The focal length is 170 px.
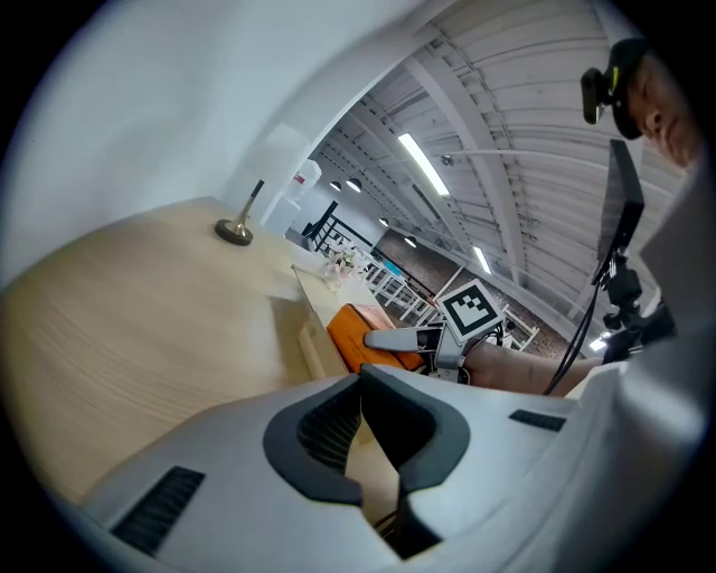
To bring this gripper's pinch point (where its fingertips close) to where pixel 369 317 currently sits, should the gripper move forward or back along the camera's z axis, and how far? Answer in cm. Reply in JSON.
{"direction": "forward", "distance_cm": 16.5}

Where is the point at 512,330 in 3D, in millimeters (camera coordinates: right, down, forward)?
(3810, 1132, 3289)

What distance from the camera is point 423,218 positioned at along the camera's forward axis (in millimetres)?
4793

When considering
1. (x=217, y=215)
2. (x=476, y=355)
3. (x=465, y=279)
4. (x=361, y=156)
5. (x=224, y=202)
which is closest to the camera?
(x=476, y=355)

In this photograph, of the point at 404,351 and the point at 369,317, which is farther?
the point at 369,317

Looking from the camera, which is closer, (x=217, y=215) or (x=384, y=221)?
(x=217, y=215)

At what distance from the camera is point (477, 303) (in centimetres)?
19.4

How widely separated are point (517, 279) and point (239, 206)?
17.628ft

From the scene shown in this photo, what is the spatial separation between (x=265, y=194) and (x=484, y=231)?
13.860ft

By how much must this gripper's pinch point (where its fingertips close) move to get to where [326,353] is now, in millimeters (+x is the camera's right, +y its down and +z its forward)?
(-64, 59, 155)

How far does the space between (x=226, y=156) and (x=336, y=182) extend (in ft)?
16.14

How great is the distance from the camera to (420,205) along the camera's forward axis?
14.475 feet

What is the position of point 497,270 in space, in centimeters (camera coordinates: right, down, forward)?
(395.4, -43.7, 408.3)

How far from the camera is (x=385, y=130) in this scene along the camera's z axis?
245.3cm

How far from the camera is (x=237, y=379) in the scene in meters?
0.19

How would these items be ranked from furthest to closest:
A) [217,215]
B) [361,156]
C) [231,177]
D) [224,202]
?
[361,156]
[224,202]
[231,177]
[217,215]

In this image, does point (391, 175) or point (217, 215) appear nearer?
point (217, 215)

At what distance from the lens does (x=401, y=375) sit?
8.8cm

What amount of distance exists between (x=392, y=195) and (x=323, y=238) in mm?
2547

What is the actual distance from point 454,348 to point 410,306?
4.20 metres

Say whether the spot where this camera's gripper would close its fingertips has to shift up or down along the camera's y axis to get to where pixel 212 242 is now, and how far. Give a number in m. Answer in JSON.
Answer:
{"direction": "up", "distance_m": 0.174}

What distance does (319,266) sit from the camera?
0.81m

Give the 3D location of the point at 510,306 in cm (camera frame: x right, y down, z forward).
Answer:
(409.7, 56.4, 368.7)

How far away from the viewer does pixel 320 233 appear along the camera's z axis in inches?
168.22

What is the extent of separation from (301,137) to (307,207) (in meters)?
5.10

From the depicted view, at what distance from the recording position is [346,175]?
4.79 meters

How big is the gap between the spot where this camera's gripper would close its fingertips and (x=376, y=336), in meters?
0.13
